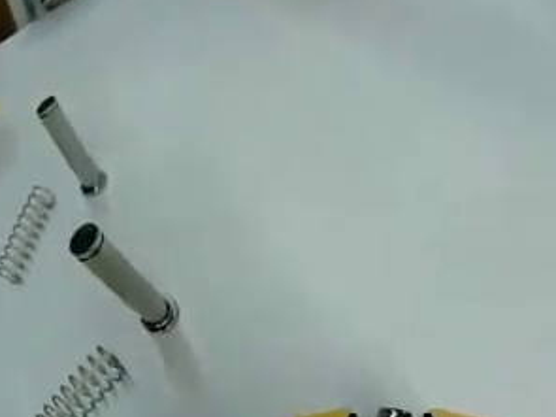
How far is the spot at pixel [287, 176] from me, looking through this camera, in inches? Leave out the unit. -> 7.3
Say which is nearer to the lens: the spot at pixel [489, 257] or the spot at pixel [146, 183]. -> spot at pixel [489, 257]
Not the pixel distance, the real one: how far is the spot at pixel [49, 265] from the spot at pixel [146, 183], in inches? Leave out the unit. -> 2.6
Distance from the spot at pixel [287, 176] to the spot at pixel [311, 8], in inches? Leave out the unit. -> 7.2
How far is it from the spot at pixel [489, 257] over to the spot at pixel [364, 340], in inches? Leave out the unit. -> 2.4
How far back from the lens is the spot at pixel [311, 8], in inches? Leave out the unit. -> 11.6
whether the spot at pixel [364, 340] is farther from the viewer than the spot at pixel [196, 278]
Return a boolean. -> False
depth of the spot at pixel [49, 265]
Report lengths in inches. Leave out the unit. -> 7.0
